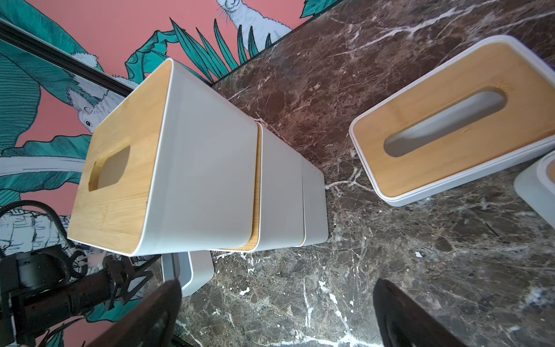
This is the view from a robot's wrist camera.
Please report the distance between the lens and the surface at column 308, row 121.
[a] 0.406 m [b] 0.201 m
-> [a] 0.406 m
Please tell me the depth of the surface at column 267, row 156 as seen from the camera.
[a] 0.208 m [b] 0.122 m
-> [a] 0.208 m
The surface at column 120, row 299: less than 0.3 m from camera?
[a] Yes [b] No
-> [b] No
